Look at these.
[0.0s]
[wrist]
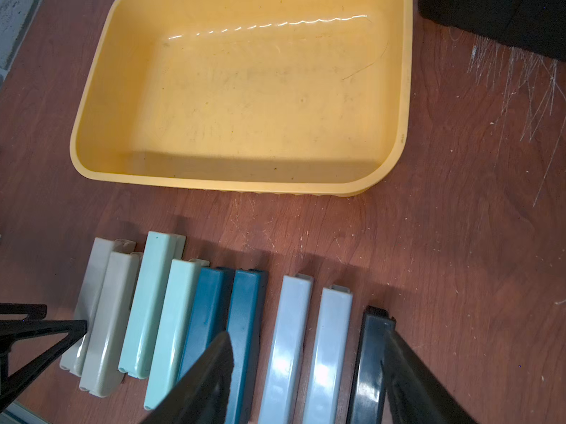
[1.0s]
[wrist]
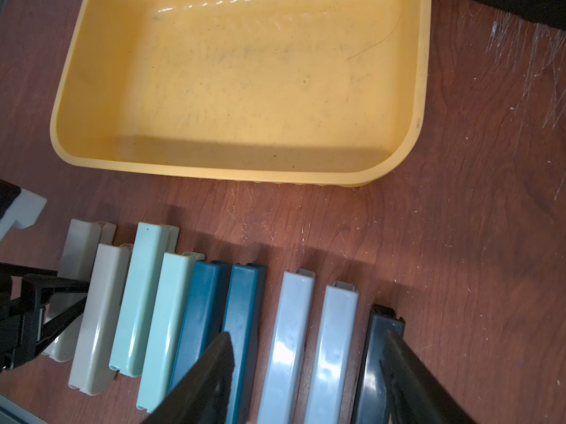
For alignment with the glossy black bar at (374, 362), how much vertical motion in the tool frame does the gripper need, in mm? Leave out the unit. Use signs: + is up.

-88

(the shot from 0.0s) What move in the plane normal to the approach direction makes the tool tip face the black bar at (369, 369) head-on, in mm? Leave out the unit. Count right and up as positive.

45, -104

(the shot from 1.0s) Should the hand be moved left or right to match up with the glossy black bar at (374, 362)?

right

